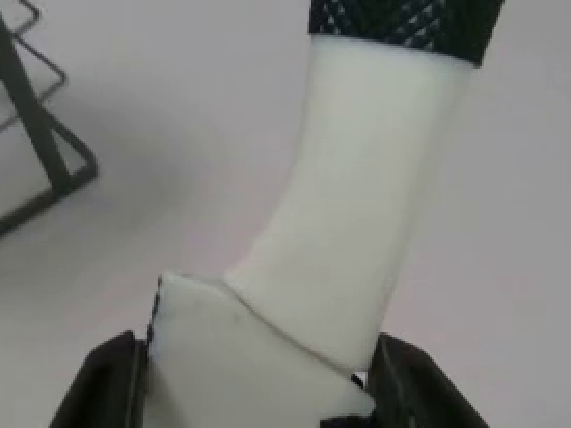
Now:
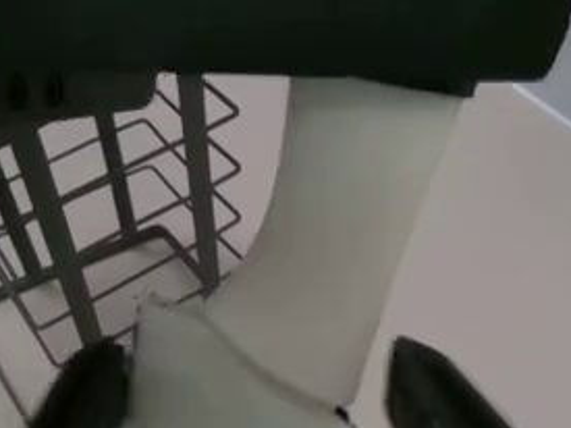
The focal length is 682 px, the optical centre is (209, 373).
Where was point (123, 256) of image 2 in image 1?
out of view
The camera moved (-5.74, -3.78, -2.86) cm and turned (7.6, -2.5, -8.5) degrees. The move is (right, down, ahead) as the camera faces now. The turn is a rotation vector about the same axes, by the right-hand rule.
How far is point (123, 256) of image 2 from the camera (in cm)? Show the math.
In image 1: out of view, so can't triangulate
Depth ≈ 42.5 cm
